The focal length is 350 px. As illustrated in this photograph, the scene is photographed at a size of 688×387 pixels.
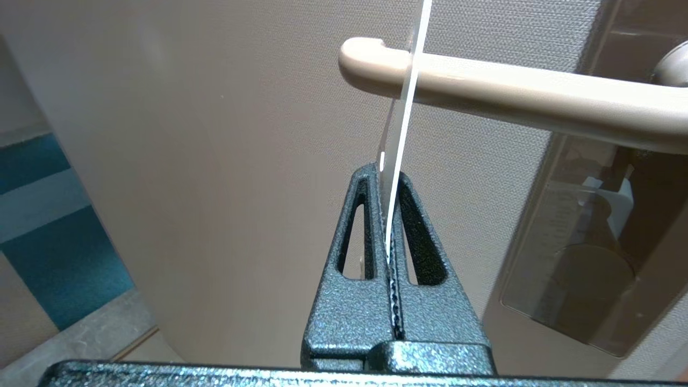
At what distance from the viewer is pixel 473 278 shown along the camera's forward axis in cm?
25.3

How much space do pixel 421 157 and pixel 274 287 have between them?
306mm

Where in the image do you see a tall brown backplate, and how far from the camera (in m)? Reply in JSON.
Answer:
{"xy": [580, 257], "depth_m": 0.181}

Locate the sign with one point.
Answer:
[405,102]

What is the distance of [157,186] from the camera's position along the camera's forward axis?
542 mm

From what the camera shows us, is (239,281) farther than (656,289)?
Yes

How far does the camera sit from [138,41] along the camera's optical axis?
0.376 meters

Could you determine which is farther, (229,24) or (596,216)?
(229,24)

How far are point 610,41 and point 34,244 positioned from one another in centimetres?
203.1

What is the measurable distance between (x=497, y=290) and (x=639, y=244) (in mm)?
99

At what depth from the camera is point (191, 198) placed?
0.483 m

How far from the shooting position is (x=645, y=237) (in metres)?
0.160

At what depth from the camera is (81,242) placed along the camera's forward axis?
1.533 m

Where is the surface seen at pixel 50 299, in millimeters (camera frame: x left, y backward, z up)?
(1112, -1291, -392)

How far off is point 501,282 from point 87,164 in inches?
32.64

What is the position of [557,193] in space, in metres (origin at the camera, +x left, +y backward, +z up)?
(-0.105, -0.171, 0.001)

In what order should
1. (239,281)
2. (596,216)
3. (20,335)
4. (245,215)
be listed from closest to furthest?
(596,216), (245,215), (239,281), (20,335)

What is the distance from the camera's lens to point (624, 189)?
0.156 meters

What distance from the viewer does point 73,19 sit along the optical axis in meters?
0.451

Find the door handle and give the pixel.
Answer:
(510, 92)
